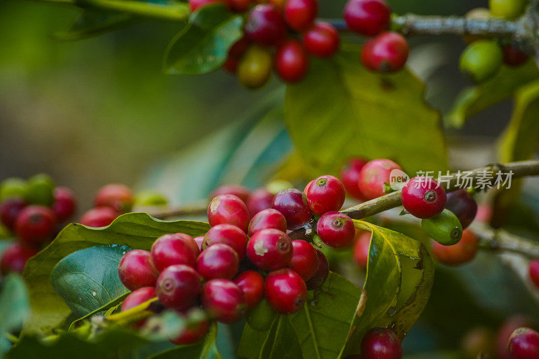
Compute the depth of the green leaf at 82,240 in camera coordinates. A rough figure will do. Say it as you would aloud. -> Twenty-nine centimetres
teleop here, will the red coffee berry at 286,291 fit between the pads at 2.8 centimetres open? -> Yep
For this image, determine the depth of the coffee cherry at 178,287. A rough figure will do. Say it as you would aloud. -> Twenty-four centimetres
